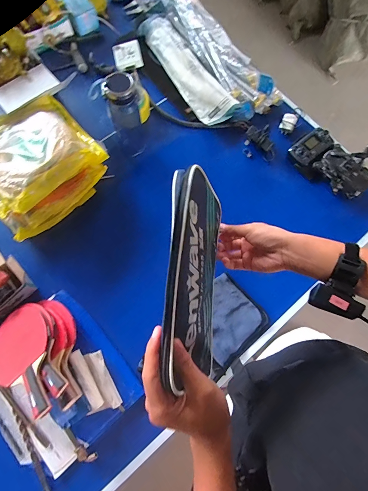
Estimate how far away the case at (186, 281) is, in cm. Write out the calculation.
Edge pixels: (197, 165), (183, 394)
Actual size ≈ 31.1 cm
Size in the image = sqrt((197 - 183)^2 + (394 - 165)^2) = 229 px
Focal length ≈ 280 px
Distance from the camera = focal length * actual size / size in the image = 280 * 31.1 / 229 = 38.0 cm
